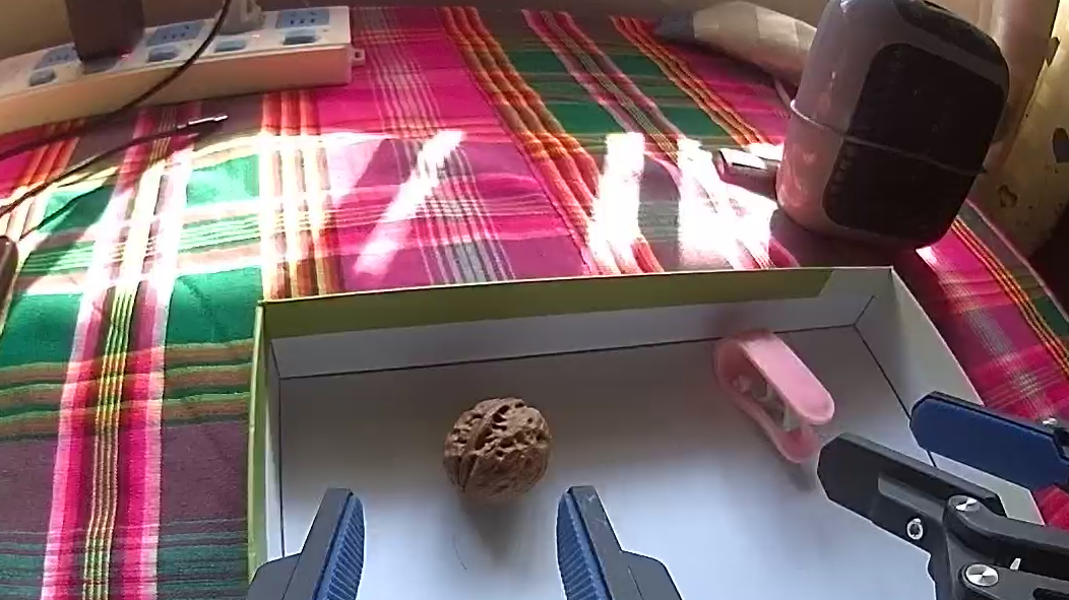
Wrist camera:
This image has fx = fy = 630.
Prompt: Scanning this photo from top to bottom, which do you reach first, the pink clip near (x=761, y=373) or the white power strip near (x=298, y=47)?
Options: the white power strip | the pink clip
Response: the white power strip

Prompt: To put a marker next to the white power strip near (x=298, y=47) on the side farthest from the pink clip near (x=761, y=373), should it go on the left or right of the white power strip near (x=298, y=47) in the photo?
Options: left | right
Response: left

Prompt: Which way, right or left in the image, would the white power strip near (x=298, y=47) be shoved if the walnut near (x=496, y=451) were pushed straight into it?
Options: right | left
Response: left

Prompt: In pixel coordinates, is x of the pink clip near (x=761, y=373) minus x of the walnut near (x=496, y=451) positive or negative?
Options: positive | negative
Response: positive

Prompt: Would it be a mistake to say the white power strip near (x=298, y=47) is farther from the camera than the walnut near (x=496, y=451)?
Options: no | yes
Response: no

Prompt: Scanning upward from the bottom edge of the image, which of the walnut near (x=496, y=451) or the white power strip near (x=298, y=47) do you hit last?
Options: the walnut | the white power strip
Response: the white power strip

